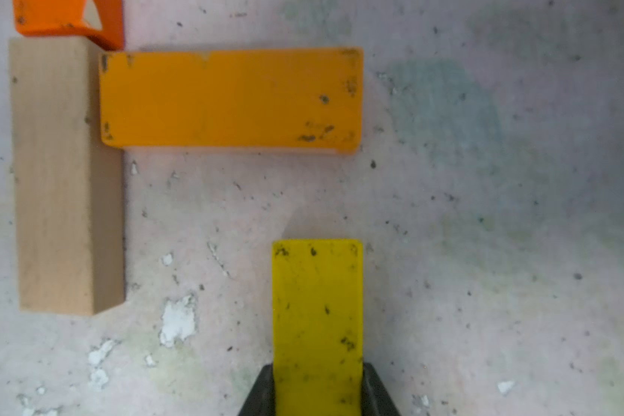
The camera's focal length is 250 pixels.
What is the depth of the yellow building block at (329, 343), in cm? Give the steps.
Physical size ≈ 2.7 cm
Endpoints: (274, 343), (362, 343)
Size in the image = 362 - 274 = 88 px
Distance from the camera = focal length · physical size / size in the image = 250 · 2.7 / 88 = 7.7 cm
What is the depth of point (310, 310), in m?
0.077
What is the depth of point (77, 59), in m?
0.084
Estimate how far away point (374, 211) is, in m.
0.093
